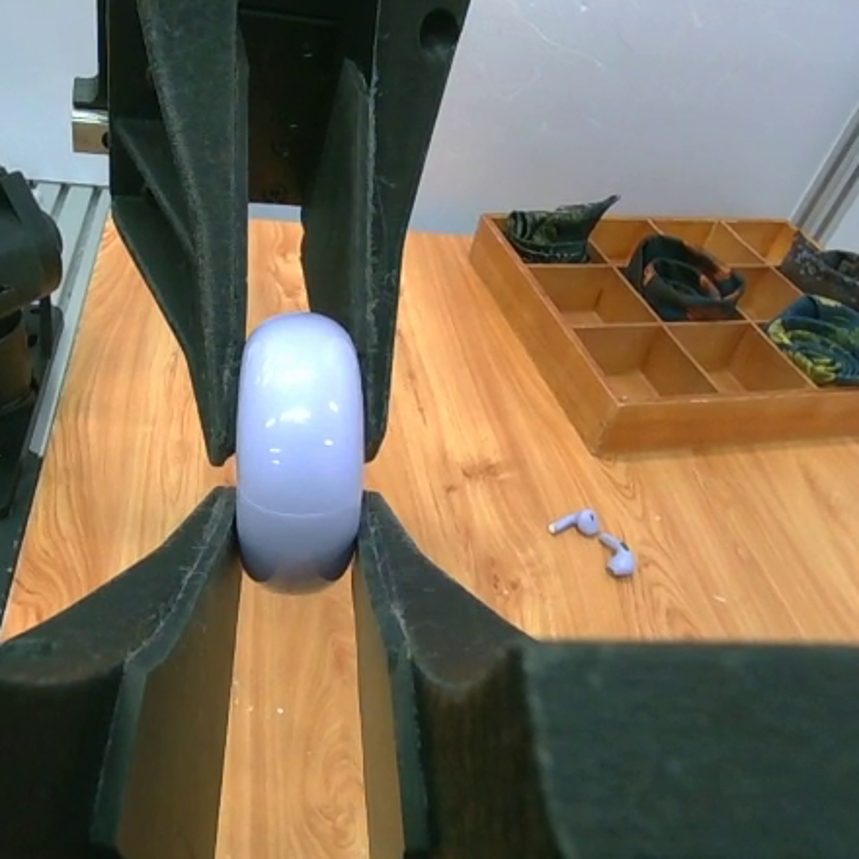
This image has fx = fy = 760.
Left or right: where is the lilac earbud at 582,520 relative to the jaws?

Right.

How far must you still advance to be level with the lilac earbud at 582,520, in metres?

Roughly 0.175 metres.

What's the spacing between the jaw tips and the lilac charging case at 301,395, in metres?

Roughly 0.038 metres.

